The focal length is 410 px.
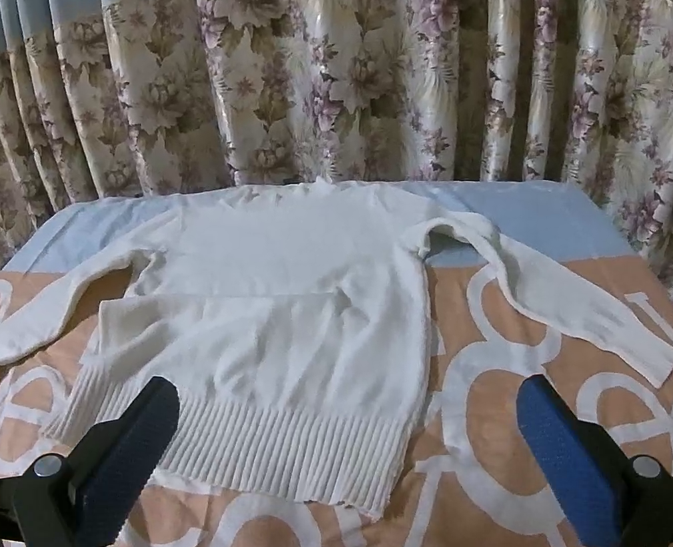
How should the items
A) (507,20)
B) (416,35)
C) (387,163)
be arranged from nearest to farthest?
(507,20) < (416,35) < (387,163)

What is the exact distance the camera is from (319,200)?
63.9cm

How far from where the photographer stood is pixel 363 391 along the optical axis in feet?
1.153

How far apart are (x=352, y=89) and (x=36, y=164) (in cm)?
84.9

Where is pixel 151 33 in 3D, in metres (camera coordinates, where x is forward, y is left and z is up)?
(0.701, 0.395, 0.504)

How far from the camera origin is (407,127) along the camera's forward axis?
2.697 feet

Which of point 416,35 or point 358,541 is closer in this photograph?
point 358,541

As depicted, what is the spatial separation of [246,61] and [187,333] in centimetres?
60.6

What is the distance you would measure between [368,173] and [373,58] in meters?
0.262

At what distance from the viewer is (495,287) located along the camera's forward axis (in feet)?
1.497

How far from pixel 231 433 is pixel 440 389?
0.187m

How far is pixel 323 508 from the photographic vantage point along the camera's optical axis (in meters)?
0.271

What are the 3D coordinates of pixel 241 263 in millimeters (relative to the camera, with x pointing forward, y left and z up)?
(528, 123, 13)

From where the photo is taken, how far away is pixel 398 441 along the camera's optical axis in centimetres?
30.6

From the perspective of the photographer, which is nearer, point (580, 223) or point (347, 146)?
point (580, 223)

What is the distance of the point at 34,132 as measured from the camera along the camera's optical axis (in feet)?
2.567

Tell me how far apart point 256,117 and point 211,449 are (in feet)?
2.376

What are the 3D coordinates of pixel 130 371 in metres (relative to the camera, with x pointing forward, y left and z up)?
(0.379, 0.212, -0.102)

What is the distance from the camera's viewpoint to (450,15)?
617 millimetres

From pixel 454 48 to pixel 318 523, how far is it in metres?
0.751

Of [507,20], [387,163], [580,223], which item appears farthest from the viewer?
[387,163]

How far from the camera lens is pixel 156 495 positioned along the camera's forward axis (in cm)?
27.8

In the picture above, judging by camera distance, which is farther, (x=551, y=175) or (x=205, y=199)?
(x=551, y=175)
